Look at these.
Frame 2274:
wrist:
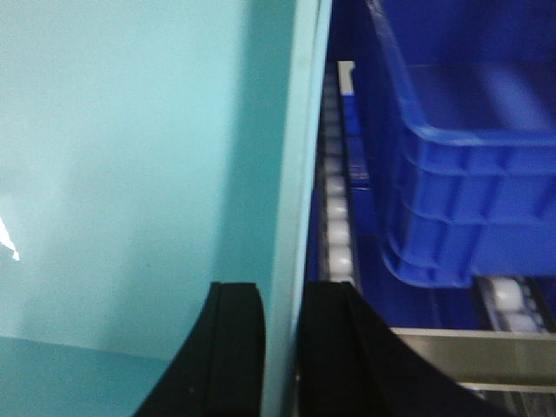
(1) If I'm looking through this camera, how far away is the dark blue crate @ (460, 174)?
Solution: around 32.2 centimetres
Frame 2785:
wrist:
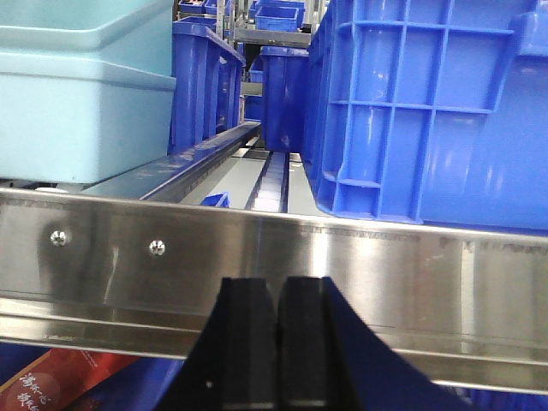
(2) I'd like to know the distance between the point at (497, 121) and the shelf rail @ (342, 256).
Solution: around 14.3 centimetres
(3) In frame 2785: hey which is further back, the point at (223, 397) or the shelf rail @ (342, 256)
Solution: the shelf rail @ (342, 256)
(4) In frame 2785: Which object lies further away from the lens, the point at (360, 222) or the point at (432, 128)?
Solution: the point at (432, 128)
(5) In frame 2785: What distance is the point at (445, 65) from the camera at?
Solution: around 27.3 centimetres
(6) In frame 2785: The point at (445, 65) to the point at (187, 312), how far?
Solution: around 22.3 centimetres
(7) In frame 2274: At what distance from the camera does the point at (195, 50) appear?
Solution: around 20.9 centimetres
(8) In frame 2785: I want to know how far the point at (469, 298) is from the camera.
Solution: around 23.9 centimetres
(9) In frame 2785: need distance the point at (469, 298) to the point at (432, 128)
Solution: around 11.1 centimetres
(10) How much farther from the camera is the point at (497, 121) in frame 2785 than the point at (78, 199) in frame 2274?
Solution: 5.7 centimetres
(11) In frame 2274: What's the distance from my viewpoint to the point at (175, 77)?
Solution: around 20.7 centimetres
